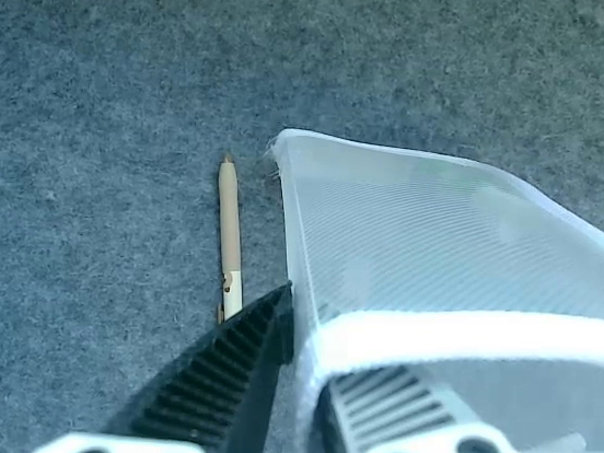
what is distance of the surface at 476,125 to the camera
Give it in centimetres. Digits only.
30.1

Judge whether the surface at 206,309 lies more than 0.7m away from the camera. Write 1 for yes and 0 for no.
0

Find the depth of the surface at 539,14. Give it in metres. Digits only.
0.305

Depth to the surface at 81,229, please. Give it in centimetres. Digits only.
29.8

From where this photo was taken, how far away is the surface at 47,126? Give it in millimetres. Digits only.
302

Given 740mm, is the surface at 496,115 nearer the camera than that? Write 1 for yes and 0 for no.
1

